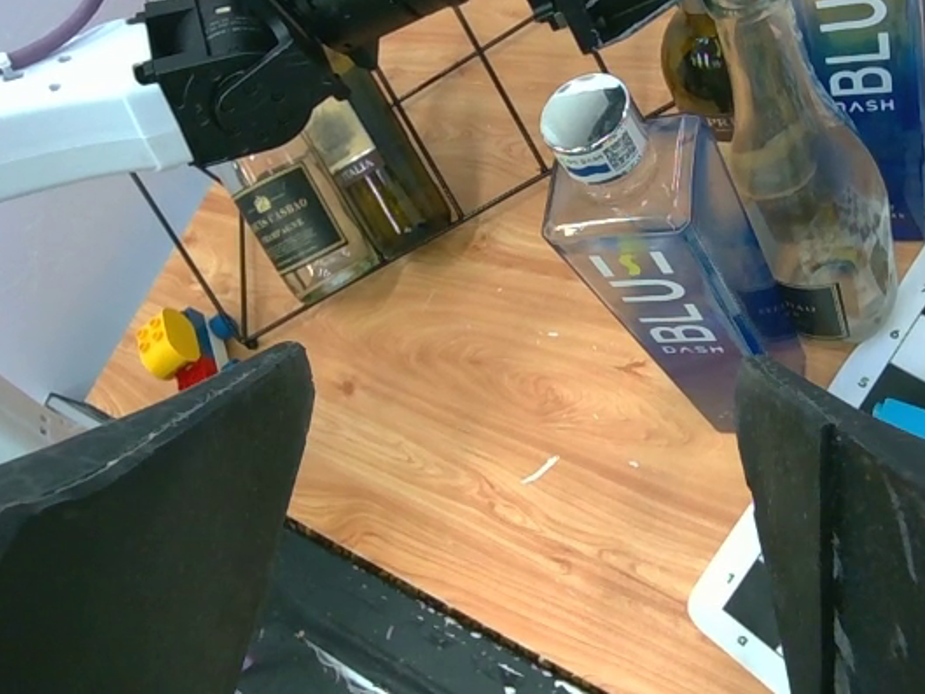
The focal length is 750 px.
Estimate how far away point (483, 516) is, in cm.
54.8
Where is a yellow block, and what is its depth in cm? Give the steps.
Location: (166, 336)
Edge pixels: (142, 360), (193, 326)
Size in the image = sqrt((193 - 142)^2 + (360 - 326)^2) = 61 px
Physical size ≈ 5.2 cm
Distance = focal length * physical size / size in the image = 750 * 5.2 / 61 = 63.9 cm
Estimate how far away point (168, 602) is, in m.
0.10
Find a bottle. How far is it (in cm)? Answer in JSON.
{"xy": [651, 235], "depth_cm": 27.5}
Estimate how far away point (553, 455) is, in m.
0.55
